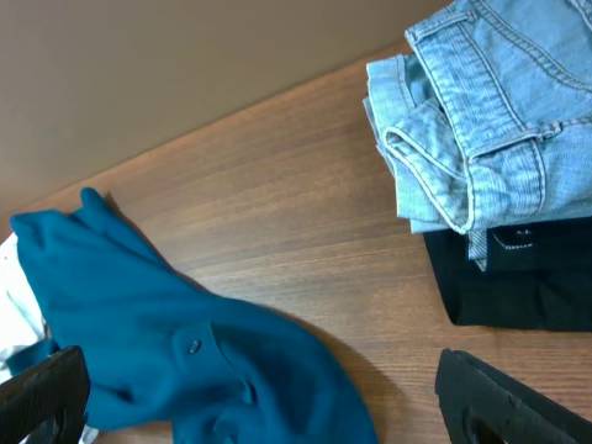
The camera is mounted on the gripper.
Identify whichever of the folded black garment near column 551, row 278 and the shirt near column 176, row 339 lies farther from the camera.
The shirt.

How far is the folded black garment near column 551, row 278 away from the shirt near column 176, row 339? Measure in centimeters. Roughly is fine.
28 cm.

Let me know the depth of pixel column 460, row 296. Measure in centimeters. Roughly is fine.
28 cm.

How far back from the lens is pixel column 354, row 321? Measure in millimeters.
355 mm.

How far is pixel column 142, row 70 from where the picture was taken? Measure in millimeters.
489 mm.

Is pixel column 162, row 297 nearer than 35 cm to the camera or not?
No.

